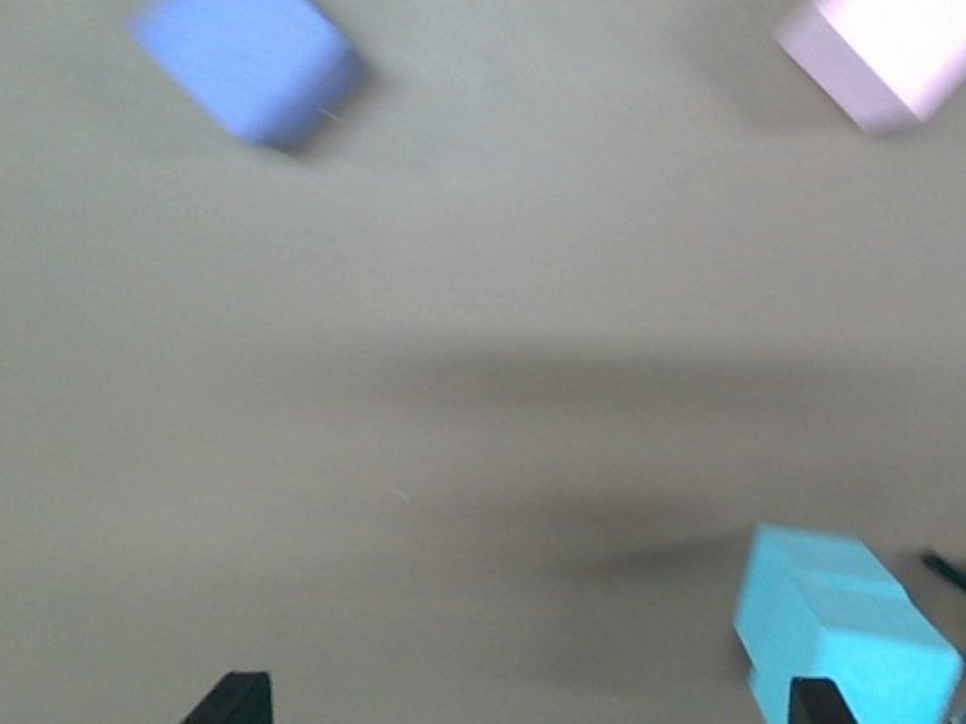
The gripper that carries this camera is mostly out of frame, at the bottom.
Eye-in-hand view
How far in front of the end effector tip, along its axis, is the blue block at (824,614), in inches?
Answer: Estimated 7.7 in.
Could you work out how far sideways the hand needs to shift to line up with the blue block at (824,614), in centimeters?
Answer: Estimate: 10.8 cm right.
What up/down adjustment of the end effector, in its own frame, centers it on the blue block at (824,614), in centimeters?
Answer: Shift 5.9 cm down.
